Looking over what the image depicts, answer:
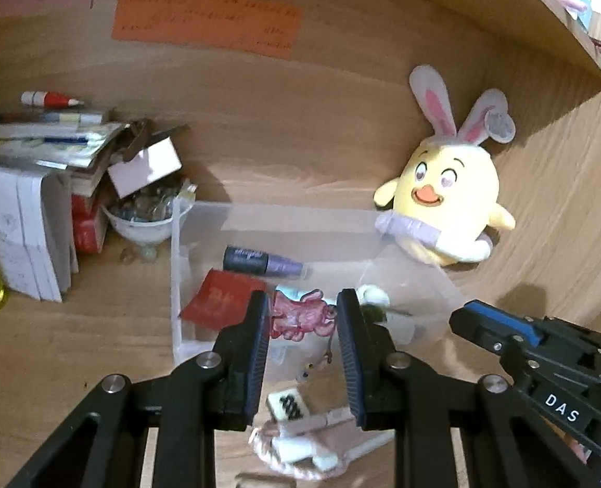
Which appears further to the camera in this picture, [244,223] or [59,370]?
[244,223]

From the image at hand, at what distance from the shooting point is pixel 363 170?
1.525 feet

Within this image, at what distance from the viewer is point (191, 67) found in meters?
0.30

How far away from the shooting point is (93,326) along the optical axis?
0.24m

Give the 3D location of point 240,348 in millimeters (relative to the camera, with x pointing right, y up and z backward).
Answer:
(-17, -30, -88)

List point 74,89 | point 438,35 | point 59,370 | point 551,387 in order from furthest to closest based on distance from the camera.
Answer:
point 438,35 → point 74,89 → point 59,370 → point 551,387

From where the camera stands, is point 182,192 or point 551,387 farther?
point 182,192

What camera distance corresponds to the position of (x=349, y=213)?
0.36 m

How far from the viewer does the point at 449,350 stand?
0.32 metres

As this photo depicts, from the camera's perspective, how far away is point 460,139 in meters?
0.39

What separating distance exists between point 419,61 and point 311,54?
16.1cm

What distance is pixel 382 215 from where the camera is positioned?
37.8cm

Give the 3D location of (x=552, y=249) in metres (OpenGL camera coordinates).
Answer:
(0.337, -0.016, -0.332)

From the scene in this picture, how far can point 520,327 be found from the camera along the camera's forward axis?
16.0cm

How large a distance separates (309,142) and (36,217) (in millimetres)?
333

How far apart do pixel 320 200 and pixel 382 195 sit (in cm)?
9.8

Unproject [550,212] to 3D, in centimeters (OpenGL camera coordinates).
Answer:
(33.7, 3.5, -33.2)

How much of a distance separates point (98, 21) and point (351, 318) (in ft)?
1.20

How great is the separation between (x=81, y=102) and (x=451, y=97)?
507 millimetres

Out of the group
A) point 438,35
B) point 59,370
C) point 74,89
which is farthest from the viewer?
point 438,35

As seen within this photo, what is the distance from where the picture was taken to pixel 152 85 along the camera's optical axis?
29.6 centimetres

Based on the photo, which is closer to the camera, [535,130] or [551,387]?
[551,387]

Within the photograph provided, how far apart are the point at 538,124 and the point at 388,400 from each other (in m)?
0.45
